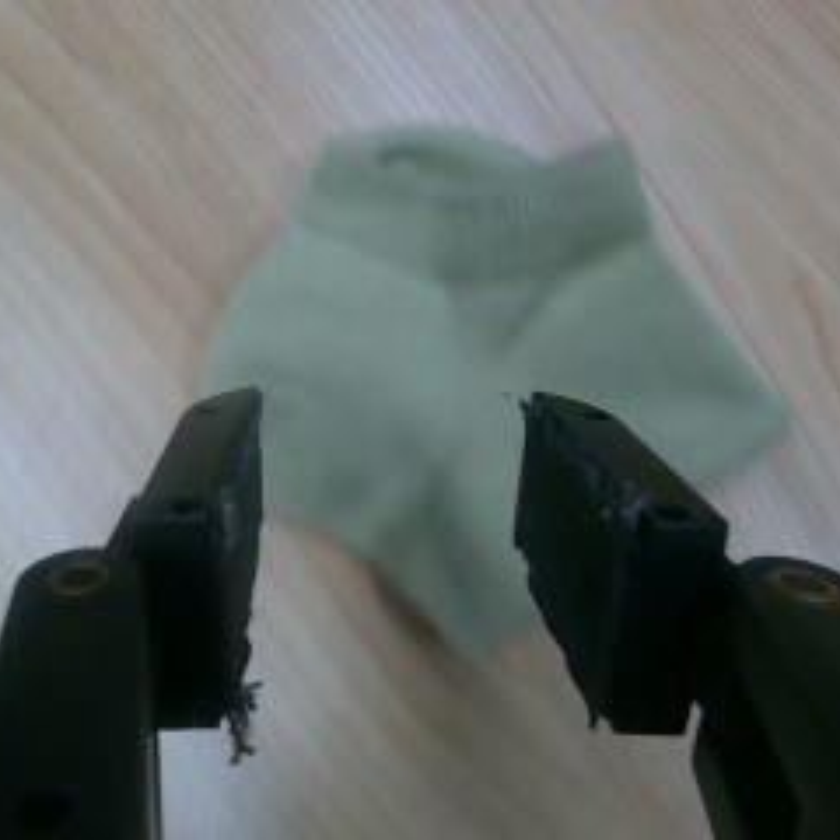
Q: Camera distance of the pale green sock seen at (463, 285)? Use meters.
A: 0.152 meters
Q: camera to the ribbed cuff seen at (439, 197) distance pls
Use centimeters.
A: 15.0 centimeters
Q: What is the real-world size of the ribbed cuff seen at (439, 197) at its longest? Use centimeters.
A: 6.8 centimeters
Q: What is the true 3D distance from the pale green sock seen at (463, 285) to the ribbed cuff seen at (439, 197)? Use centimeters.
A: 1.8 centimeters
